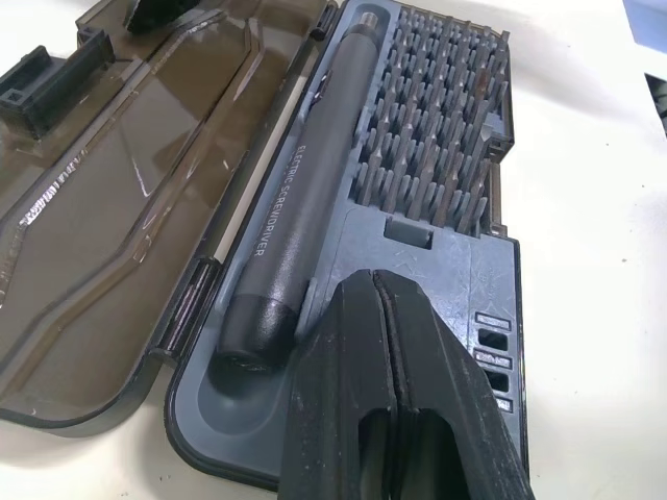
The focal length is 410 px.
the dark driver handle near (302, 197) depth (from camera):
11.0 centimeters
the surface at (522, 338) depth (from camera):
10.8 centimeters
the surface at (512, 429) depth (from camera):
9.5 centimeters
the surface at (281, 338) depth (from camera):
9.1 centimeters
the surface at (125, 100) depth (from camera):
14.6 centimeters
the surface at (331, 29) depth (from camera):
17.2 centimeters
